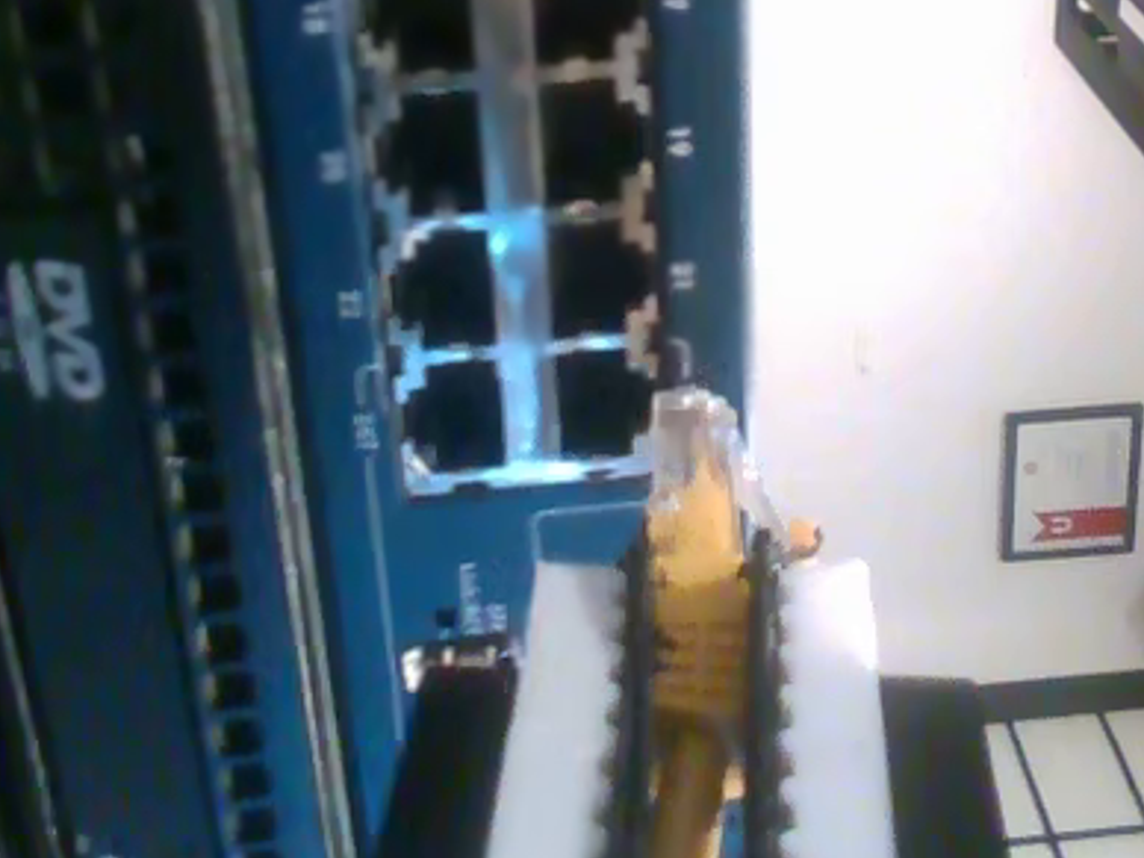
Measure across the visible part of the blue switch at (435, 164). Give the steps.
Actual size ≈ 4.4 cm
Edge pixels: (267, 186), (744, 126)
Size in the image = √((744 - 267)² + (186 - 126)²) = 481 px
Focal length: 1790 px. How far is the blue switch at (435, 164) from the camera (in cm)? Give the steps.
Depth = focal length × actual size / size in the image = 1790 × 4.4 / 481 = 16.4 cm
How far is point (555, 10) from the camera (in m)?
0.161
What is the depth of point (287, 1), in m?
0.156
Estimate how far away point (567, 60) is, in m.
0.163
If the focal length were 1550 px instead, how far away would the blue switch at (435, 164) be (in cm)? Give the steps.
Depth = focal length × actual size / size in the image = 1550 × 4.4 / 481 = 14.2 cm
